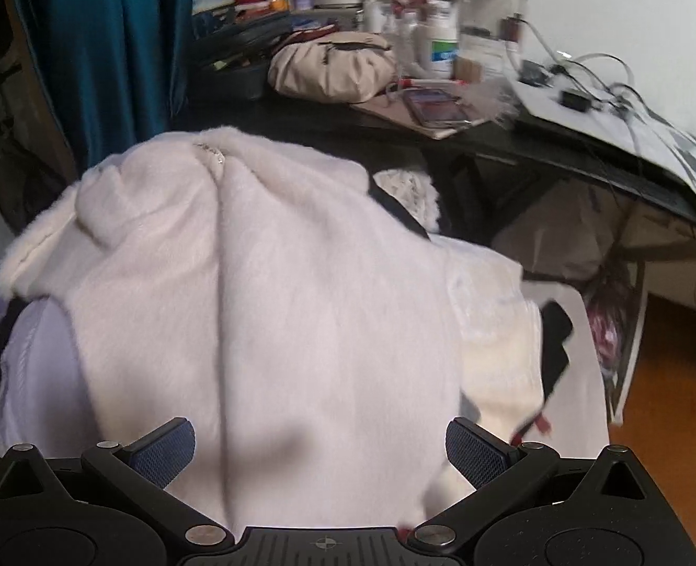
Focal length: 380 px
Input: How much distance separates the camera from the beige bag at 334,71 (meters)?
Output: 0.572 m from the camera.
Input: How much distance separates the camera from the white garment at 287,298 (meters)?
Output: 0.270 m from the camera.
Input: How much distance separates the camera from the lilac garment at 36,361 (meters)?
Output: 0.242 m from the camera.
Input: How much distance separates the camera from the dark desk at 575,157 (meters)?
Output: 0.557 m from the camera.
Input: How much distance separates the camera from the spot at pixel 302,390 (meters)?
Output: 0.248 m from the camera.
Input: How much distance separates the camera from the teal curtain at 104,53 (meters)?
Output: 0.440 m from the camera.
